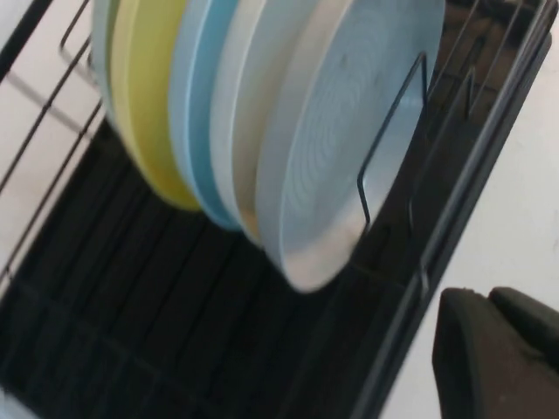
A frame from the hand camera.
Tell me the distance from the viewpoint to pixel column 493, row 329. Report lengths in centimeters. About 9.7 centimeters
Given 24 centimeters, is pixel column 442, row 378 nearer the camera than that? Yes
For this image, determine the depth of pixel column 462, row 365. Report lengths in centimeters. About 9.7 centimeters
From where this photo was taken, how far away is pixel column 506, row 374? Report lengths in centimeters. About 8.4 centimeters
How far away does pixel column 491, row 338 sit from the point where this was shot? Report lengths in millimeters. About 94 millimeters
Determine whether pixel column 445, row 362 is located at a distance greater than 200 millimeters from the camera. No
